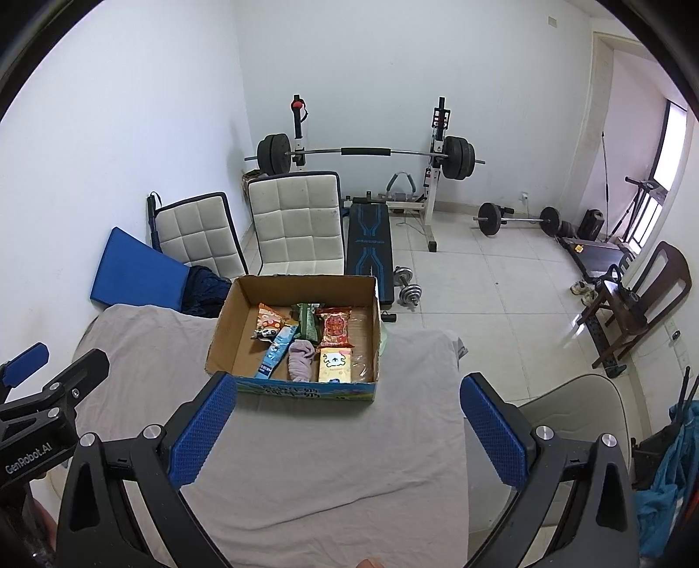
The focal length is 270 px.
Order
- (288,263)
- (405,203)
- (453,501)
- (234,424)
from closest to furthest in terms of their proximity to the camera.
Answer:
(453,501)
(234,424)
(288,263)
(405,203)

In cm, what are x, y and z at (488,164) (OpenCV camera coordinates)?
(120.2, -112.1, 186.3)

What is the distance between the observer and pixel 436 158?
163.6cm

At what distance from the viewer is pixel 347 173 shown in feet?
6.56

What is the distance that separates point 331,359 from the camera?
522 millimetres

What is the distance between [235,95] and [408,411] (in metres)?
2.13

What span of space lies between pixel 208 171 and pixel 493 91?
6.962 ft

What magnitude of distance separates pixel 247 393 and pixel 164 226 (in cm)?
90.6

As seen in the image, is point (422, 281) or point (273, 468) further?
point (422, 281)

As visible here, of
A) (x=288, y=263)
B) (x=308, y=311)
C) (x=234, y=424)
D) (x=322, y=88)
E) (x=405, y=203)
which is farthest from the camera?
(x=405, y=203)

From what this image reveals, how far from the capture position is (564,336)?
1.37 meters

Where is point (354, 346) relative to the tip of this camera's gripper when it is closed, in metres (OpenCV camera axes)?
(0.013, 0.070, 0.442)

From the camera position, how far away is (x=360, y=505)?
378 millimetres

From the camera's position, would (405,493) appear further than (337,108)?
No

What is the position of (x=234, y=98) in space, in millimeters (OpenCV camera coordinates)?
(-813, -1431, 1419)

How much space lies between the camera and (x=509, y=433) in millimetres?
68

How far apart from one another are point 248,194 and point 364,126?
124.0cm

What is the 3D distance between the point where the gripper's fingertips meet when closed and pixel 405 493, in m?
0.43

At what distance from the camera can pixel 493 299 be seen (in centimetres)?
159.6

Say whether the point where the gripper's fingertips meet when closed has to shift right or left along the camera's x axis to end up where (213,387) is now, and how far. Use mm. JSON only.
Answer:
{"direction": "left", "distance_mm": 53}

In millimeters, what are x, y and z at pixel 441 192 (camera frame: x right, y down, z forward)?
(818, -907, 2130)

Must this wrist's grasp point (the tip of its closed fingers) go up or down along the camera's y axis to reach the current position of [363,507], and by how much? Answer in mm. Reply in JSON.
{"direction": "down", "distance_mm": 344}

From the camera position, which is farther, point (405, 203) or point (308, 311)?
point (405, 203)

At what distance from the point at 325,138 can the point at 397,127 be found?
562 mm

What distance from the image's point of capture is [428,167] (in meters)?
1.90

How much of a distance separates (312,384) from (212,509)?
0.35 meters

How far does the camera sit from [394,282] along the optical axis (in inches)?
64.82
